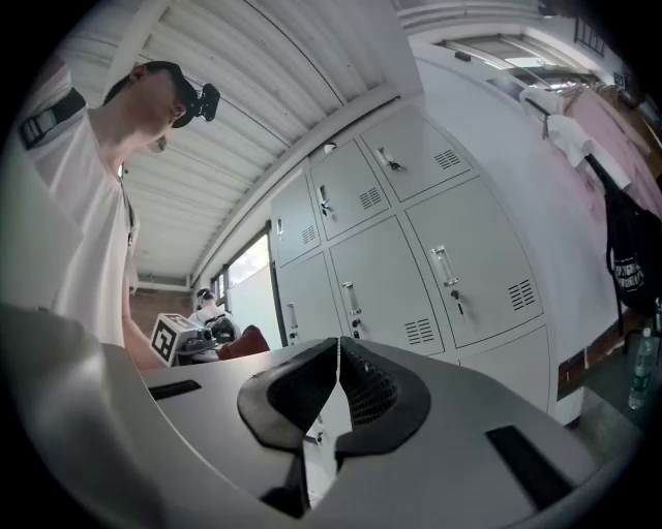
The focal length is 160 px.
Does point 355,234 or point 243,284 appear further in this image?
point 243,284

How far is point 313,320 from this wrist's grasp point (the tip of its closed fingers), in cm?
48.4

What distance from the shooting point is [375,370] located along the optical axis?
2.60 inches

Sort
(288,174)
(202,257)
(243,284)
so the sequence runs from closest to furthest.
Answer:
(288,174)
(243,284)
(202,257)

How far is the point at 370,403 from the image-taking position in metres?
0.07

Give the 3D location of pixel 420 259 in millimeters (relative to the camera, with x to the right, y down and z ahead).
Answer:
(234, -6, 392)

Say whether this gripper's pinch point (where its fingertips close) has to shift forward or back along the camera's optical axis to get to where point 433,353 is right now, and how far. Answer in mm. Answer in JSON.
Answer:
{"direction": "forward", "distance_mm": 222}

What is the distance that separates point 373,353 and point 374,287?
385 mm

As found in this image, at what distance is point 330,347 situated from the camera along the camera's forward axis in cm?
9.4

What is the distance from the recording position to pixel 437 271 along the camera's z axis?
1.192 ft

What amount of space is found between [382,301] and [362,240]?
20.1 cm

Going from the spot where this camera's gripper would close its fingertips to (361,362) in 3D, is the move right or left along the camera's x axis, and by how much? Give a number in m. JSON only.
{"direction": "right", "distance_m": 0.022}

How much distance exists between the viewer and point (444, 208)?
37.2 centimetres

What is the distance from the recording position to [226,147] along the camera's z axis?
47.56 inches

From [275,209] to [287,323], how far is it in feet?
1.99

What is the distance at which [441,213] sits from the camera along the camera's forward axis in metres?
0.38

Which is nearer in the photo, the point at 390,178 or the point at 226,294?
the point at 390,178

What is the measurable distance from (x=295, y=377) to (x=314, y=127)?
1951 millimetres

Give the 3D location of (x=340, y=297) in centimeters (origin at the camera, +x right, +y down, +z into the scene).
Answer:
(2.3, 11.6, 51.0)

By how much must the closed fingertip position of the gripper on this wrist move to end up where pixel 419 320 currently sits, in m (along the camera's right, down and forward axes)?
(0.232, 0.102, 0.261)

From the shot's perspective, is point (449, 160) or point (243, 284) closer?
point (449, 160)

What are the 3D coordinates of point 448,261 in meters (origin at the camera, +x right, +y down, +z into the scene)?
(0.295, -0.001, 0.351)

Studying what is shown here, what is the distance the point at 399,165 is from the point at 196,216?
2.69m

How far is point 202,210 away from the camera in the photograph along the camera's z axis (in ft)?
5.92

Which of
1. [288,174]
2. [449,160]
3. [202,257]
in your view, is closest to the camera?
[449,160]

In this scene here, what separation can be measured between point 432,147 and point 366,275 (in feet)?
1.61

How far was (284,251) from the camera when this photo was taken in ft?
2.32
